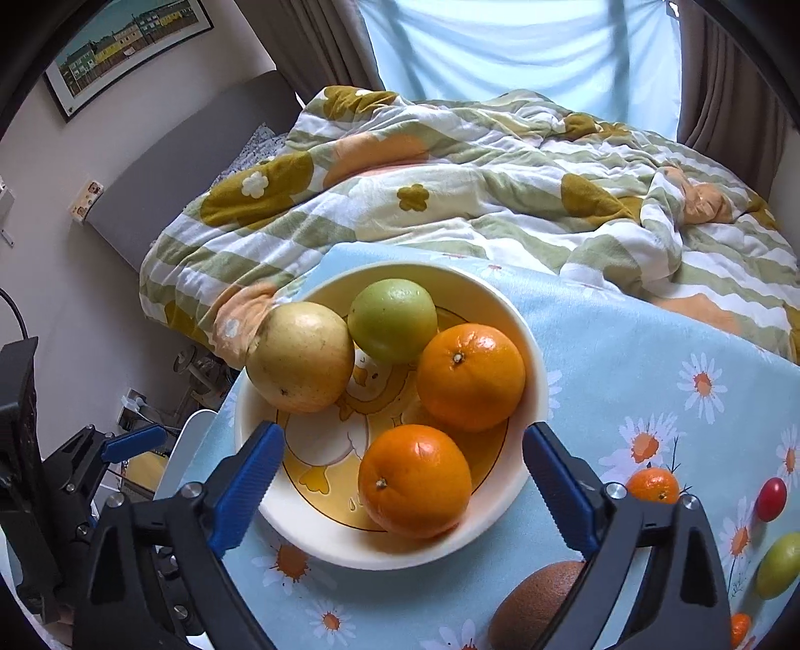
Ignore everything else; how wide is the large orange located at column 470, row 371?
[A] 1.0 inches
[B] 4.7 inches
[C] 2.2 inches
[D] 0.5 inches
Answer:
[C]
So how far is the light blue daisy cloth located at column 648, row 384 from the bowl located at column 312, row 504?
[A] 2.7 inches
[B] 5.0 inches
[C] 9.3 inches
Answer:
[C]
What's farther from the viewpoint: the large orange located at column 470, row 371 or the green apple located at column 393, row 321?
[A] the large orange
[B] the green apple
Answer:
[B]
